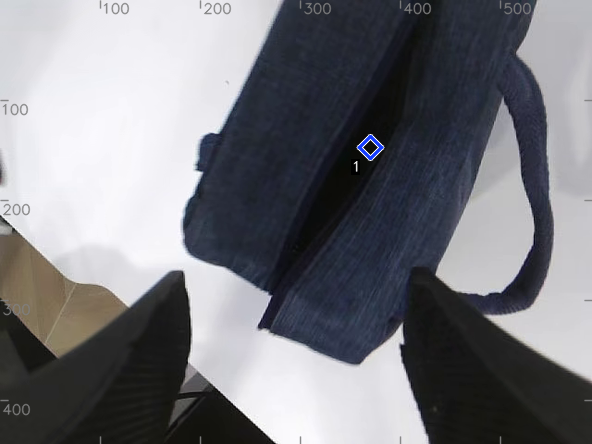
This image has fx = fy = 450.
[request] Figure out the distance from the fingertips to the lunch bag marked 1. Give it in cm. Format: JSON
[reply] {"value_cm": 9.9}
